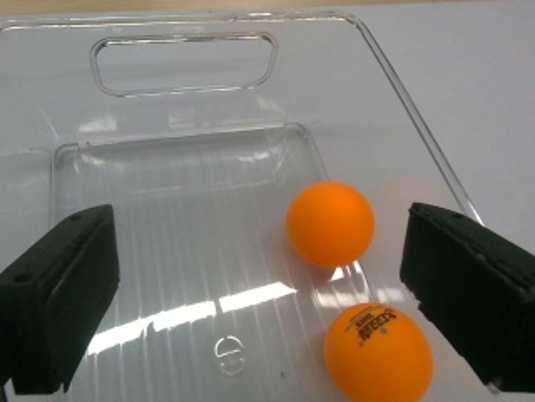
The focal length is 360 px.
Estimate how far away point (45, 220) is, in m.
0.185
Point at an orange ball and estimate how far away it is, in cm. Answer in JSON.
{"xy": [378, 349], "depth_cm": 13.1}
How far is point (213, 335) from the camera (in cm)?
16.8
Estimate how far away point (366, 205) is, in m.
0.167
